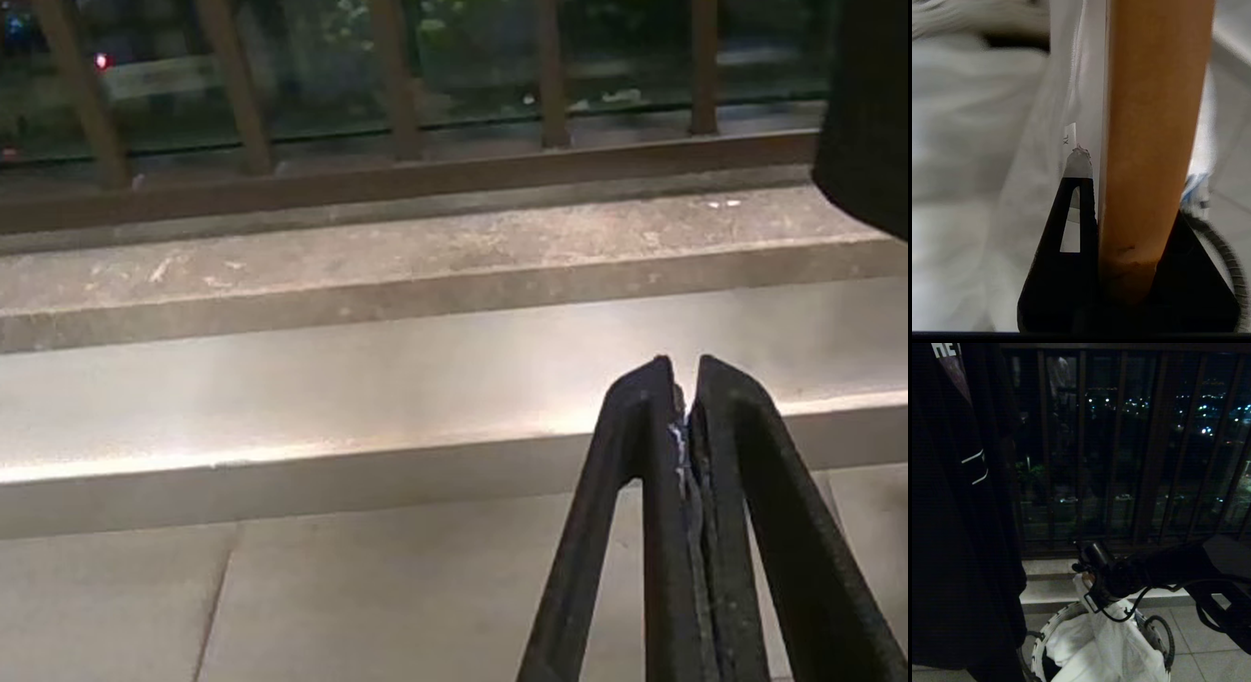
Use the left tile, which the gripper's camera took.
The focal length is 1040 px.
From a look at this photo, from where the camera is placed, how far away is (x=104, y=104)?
920 millimetres

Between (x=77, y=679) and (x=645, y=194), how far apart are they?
0.66m

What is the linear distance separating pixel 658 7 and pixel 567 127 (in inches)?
4.76

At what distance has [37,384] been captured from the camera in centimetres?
98.4

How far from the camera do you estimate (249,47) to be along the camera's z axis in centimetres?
89.4

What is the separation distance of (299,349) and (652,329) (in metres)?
0.31

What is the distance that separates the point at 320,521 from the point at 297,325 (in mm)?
229

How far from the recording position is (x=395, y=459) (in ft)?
3.25

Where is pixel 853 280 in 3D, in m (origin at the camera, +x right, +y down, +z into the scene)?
(0.343, -0.052, 0.866)

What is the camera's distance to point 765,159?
86.6 centimetres

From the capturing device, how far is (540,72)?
86.6 cm

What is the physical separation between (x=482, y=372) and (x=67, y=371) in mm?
366

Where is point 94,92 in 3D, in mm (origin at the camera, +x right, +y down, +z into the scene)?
(-288, -198, 910)

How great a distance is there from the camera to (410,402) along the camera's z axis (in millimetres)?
969

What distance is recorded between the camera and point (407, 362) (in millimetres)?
945

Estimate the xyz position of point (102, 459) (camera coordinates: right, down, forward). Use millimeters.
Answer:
(-330, 115, 1031)

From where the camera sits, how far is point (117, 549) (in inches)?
41.27

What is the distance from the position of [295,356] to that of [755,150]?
0.44 m
